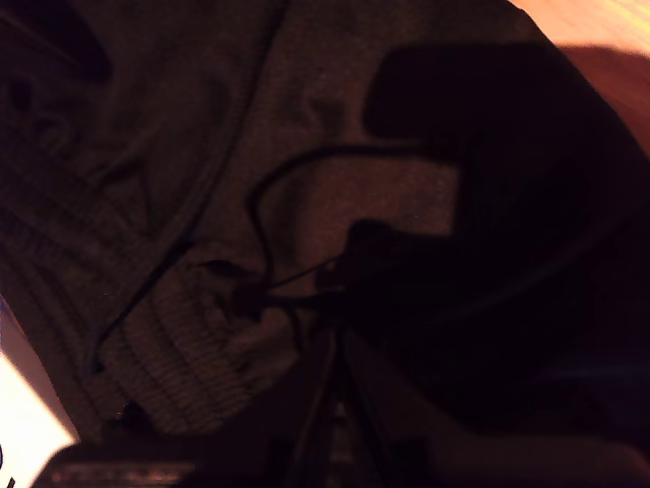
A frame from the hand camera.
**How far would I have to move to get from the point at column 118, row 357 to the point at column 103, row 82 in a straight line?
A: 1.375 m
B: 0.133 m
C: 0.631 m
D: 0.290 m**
B: 0.133 m

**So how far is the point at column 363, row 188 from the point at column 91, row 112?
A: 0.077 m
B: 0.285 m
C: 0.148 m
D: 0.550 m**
C: 0.148 m

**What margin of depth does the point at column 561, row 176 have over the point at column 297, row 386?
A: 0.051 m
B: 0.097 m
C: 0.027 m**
A: 0.051 m

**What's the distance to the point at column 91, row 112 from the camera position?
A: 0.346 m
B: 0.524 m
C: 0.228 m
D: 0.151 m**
C: 0.228 m

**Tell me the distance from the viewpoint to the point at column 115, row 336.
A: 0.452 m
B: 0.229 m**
B: 0.229 m

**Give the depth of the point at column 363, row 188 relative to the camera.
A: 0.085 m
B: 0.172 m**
B: 0.172 m

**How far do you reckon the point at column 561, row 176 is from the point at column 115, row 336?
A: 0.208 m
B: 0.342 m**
A: 0.208 m

